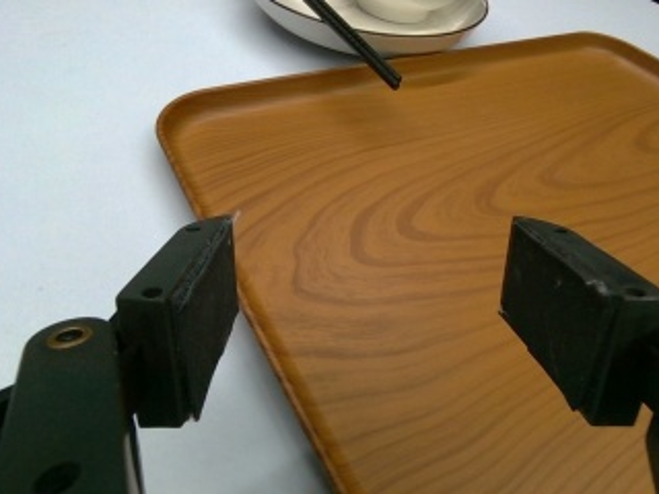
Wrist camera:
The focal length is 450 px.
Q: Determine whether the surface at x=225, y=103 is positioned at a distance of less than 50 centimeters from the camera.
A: Yes.
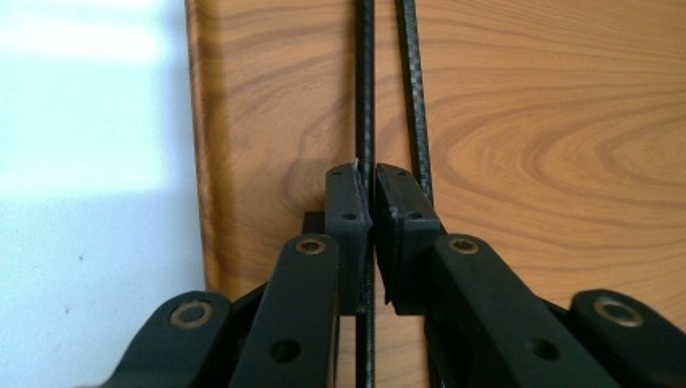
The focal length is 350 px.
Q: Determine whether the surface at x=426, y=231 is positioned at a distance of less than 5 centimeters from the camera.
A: No.
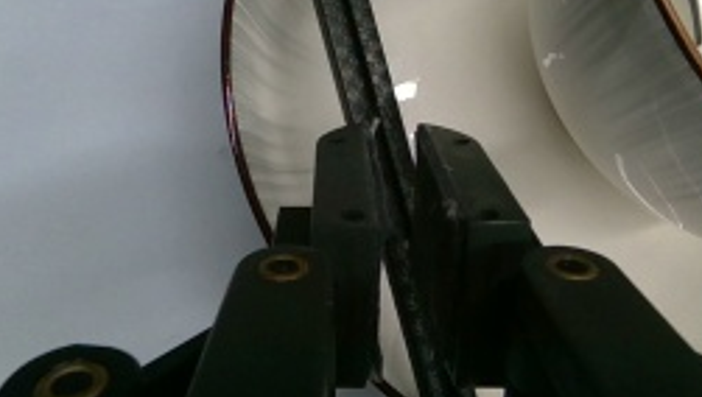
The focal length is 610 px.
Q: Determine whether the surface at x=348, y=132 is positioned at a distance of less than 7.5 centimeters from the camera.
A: No.
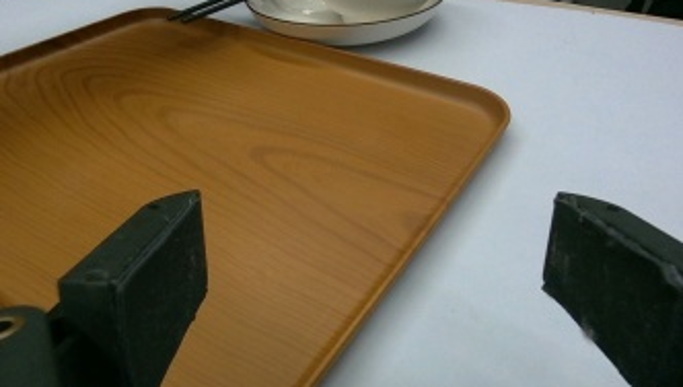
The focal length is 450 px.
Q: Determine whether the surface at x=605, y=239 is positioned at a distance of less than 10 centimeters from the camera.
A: Yes.
